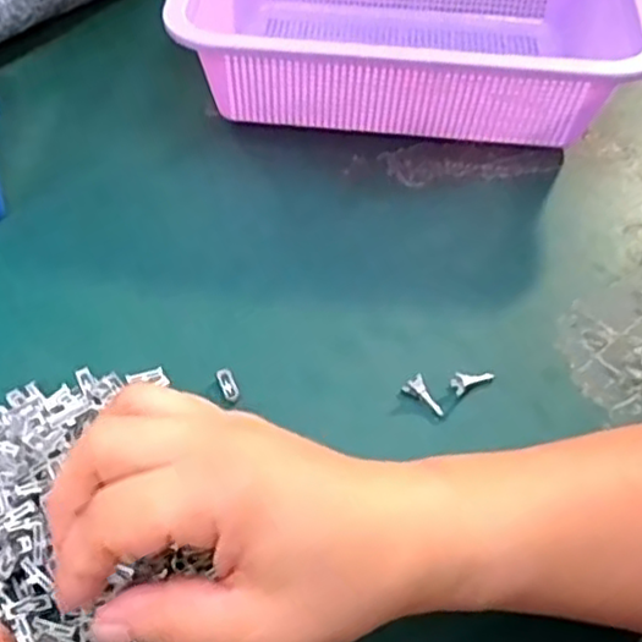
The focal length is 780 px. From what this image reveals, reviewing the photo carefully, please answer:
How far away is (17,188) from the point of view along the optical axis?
43.1cm

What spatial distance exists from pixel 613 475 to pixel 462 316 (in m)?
0.145

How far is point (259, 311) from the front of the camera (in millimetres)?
389

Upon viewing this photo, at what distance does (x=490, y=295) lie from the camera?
400 millimetres

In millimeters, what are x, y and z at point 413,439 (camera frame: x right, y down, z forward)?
(40, 51, 343)

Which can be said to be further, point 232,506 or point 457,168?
point 457,168

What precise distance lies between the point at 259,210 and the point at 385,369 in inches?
4.69

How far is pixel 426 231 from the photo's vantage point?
16.83 inches

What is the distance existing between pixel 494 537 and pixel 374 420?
119mm

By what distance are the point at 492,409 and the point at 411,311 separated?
0.213 feet

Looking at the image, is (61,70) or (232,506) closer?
(232,506)

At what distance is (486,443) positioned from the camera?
34.1 centimetres

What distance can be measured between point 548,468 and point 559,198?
23.1 cm

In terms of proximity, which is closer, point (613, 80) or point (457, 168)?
point (613, 80)

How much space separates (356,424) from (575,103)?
0.714ft

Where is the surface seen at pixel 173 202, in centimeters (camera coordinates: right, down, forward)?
(-8.2, -6.5, 42.9)

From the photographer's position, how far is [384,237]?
42.1cm

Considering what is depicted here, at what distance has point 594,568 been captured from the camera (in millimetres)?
243

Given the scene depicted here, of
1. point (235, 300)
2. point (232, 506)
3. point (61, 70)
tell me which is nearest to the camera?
point (232, 506)

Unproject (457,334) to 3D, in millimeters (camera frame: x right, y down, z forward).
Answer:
(66, 6, 382)

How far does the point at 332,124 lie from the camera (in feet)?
1.531

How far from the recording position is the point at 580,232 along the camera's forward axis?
1.412ft

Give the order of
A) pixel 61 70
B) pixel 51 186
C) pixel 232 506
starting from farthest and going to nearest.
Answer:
pixel 61 70 > pixel 51 186 > pixel 232 506
